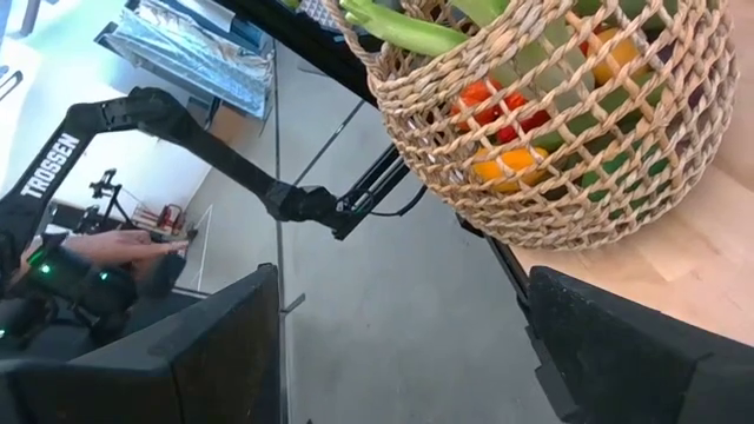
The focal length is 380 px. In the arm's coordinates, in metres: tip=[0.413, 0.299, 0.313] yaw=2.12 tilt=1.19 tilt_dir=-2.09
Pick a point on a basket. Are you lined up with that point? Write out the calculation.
Basket: at (554, 141)
Going straight down, the gripper lands at: (725, 398)
Offset right in the picture ~ -0.003 m
Offset up in the picture ~ 0.166 m
Picture right, in the arm's axes = (cos(yaw), sin(yaw)) = (cos(2.12), sin(2.12)) = (-0.522, 0.853)
Picture up, in the arm's axes = (-sin(yaw), cos(yaw)) = (-0.853, -0.522)
Move = offset right * picture right + offset up * picture up = -0.003 * (-0.522, 0.853) + 0.166 * (-0.853, -0.522) = (-0.140, -0.089) m
Goal = tip + move = (0.413, 0.299) + (-0.140, -0.089) = (0.273, 0.210) m
Distance to move = sqrt((-0.140)**2 + (-0.089)**2) = 0.166 m
Lined up (within 0.02 m)? 0.166 >= 0.02, so no
